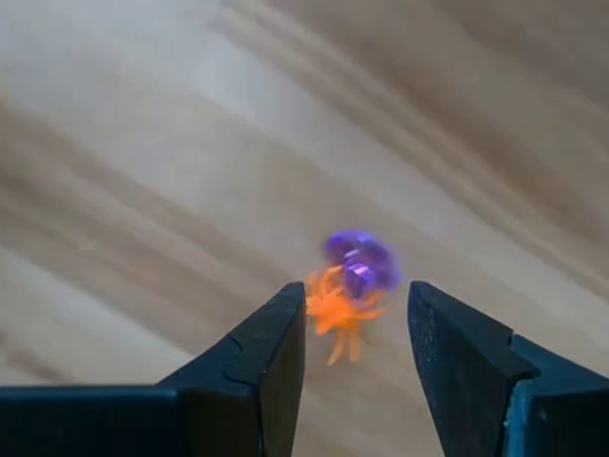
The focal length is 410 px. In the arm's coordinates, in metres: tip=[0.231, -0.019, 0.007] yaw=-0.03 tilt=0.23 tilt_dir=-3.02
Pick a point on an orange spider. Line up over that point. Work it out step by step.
Orange spider: pixel (336, 311)
Where the gripper would land: (372, 267)
Gap right in the picture ≈ -0.010 m
Gap up in the picture ≈ -0.017 m
Picture right, in the arm's axes = (cos(yaw), sin(yaw)) = (cos(-0.03), sin(-0.03)) = (1.000, -0.030)
Picture up, in the arm's axes = (-sin(yaw), cos(yaw)) = (0.030, 1.000)
Move = gap right * picture right + gap up * picture up = -0.010 * (1.000, -0.030) + (-0.017) * (0.030, 1.000) = (-0.011, -0.017) m
New position = tip + move = (0.231, -0.019) + (-0.011, -0.017) = (0.220, -0.036) m
Length of the move = sqrt((-0.011)^2 + (-0.017)^2) = 0.02025 m
Lined up before the move (within 0.02 m)? 0.02025 >= 0.02, so no
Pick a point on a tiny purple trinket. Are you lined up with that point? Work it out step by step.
Tiny purple trinket: pixel (357, 251)
Where the gripper would land: (372, 267)
Gap right in the picture ≈ -0.005 m
Gap up in the picture ≈ 0.005 m
Picture right, in the arm's axes = (cos(yaw), sin(yaw)) = (cos(-0.03), sin(-0.03)) = (1.000, -0.030)
Picture up, in the arm's axes = (-sin(yaw), cos(yaw)) = (0.030, 1.000)
Move = gap right * picture right + gap up * picture up = -0.005 * (1.000, -0.030) + 0.005 * (0.030, 1.000) = (-0.005, 0.005) m
New position = tip + move = (0.231, -0.019) + (-0.005, 0.005) = (0.226, -0.014) m
Length of the move = sqrt((-0.005)^2 + 0.005^2) = 0.007 m
Lined up (within 0.02 m)? 0.007 < 0.02, so yes
